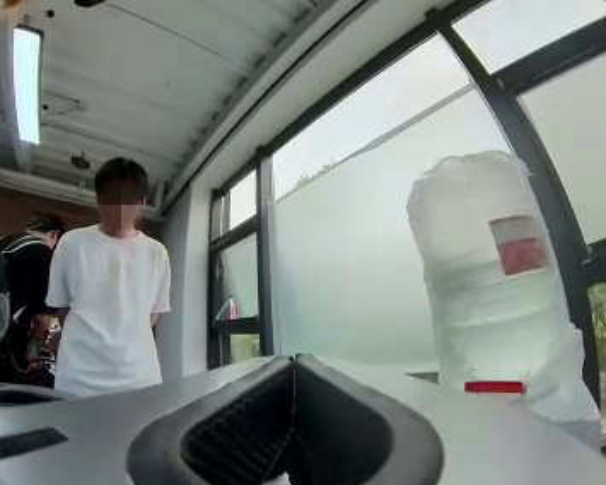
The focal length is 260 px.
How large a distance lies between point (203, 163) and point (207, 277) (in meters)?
1.224

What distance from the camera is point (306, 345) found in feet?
5.327

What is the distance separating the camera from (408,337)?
1.170 metres

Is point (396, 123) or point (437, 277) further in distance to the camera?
point (396, 123)

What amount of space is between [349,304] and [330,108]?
1417 millimetres

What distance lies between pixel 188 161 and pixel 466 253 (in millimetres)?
2888

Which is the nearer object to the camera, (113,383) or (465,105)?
(113,383)

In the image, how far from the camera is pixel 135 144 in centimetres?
237.4

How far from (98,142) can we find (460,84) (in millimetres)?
3255

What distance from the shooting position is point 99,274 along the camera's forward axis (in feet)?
2.412

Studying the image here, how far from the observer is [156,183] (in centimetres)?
315.6

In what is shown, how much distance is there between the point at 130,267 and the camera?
32.15 inches

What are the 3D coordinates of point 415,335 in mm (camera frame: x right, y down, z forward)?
(538, 450, 1148)

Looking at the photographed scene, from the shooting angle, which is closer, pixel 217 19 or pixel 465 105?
pixel 465 105

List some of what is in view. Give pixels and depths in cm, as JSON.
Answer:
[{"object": "bystander", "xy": [108, 292], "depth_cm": 73.6}]

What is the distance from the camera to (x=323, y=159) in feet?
5.853

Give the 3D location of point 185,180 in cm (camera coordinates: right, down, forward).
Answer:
(-141.7, -73.9, 285.9)

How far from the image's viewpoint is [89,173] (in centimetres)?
262.2
